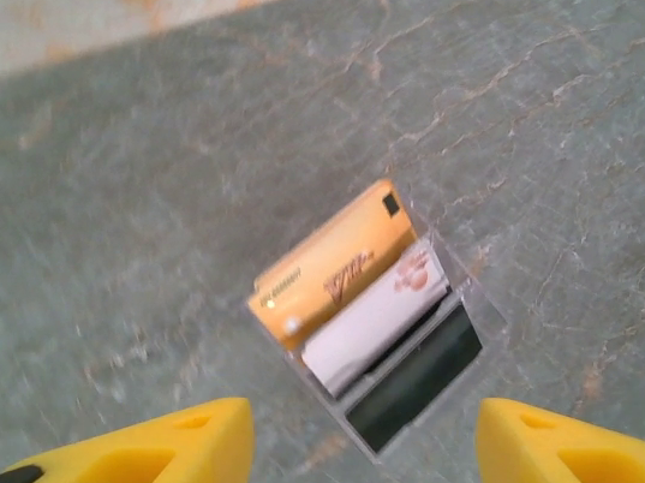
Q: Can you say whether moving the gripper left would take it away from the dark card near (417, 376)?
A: yes
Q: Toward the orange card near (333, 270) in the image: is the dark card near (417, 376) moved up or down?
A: up
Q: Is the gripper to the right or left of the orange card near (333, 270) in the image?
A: right
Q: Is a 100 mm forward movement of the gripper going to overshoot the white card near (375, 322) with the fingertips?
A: no
